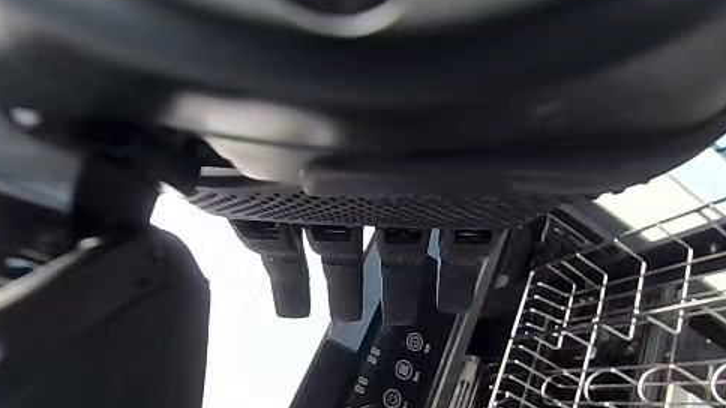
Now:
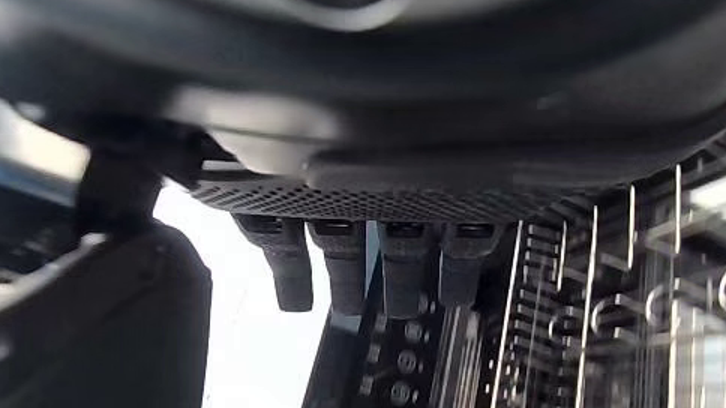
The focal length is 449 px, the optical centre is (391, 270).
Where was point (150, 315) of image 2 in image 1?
on the gripper
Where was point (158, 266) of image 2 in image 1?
on the gripper
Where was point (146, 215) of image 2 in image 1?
on the gripper
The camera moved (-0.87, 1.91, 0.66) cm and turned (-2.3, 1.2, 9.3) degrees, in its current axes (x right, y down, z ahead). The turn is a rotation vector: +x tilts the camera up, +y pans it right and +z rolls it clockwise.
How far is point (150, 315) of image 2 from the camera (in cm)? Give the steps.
Same point in image 1: it moves with the camera, so can't triangulate
Depth ≈ 6.4 cm
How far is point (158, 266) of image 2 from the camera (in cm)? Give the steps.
Same point in image 1: it moves with the camera, so can't triangulate
Depth ≈ 6.5 cm
